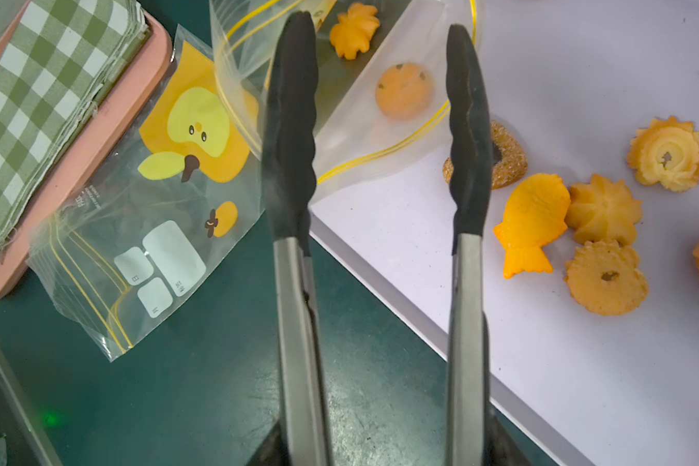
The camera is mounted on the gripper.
Tap the round cookie at (510, 168) on its side nearest the orange cookie at (403, 95). Does it scoot right or left as the camera sees it?
a: right
b: left
a

Suppose a calibration error shifted a marker from the orange cookie at (403, 95) to the round cookie at (510, 168). In which direction is the shift, left or right?
a: right
b: left
a

